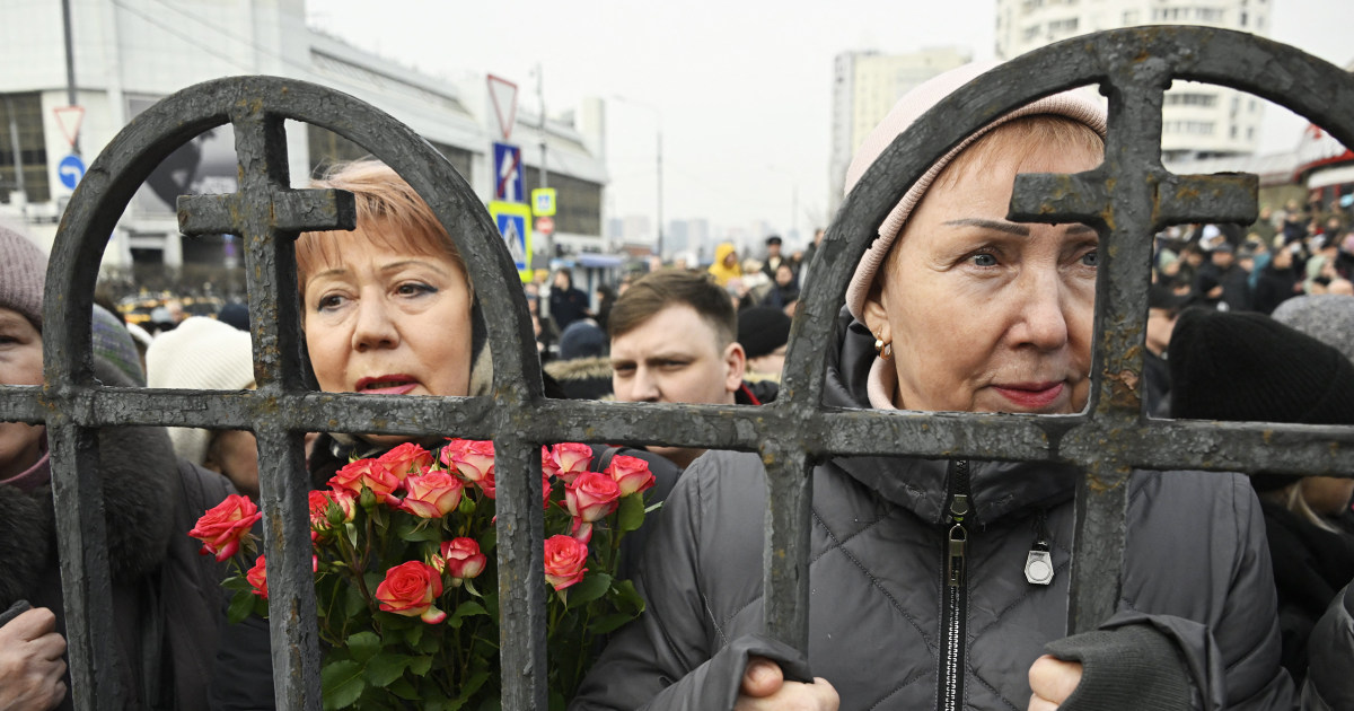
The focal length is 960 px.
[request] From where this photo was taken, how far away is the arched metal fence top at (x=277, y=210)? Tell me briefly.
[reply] That's 481mm.
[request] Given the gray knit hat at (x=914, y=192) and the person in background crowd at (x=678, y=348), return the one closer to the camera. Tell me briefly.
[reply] That's the gray knit hat.
